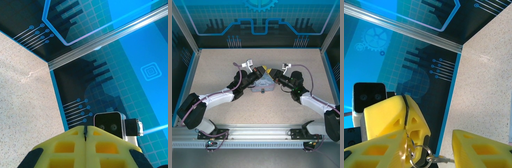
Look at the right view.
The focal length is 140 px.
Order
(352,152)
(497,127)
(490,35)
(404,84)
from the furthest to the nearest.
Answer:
(404,84) > (490,35) > (497,127) > (352,152)

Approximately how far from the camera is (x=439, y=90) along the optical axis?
2.679 ft

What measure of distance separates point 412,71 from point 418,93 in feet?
0.437

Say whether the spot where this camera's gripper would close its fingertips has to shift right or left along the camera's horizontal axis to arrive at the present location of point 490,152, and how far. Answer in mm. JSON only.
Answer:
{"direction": "right", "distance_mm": 31}

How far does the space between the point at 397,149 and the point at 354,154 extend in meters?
0.019

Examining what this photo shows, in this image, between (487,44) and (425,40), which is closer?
(487,44)

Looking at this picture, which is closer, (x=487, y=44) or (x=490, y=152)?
(x=490, y=152)

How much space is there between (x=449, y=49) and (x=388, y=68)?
1.272 ft

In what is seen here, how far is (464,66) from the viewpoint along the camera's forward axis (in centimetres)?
70.1

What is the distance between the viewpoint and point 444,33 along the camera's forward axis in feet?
2.548

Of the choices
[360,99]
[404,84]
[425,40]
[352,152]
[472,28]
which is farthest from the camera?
[425,40]

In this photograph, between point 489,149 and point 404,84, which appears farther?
point 404,84

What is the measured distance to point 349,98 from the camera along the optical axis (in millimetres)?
693

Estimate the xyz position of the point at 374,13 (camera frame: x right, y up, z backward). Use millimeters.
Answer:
(-298, 393, -755)

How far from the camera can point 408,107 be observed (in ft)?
0.327

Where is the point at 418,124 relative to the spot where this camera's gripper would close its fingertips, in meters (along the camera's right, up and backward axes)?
(-0.009, 0.004, -0.015)

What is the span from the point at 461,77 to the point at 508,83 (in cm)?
32.4

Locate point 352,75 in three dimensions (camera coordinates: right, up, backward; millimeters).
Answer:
(-397, 45, -711)

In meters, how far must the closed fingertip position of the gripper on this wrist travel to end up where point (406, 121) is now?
0.020

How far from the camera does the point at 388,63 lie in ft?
2.514

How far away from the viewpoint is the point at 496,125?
0.372 m

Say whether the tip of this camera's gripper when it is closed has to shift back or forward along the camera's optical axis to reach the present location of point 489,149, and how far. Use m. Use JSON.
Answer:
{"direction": "back", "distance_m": 0.023}

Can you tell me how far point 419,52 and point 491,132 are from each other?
0.591 metres

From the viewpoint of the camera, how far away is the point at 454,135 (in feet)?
0.281

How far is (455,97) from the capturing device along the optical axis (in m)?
0.693

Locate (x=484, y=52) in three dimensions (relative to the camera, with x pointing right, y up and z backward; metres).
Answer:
(0.225, 0.126, -0.545)

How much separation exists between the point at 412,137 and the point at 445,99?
28.24 inches
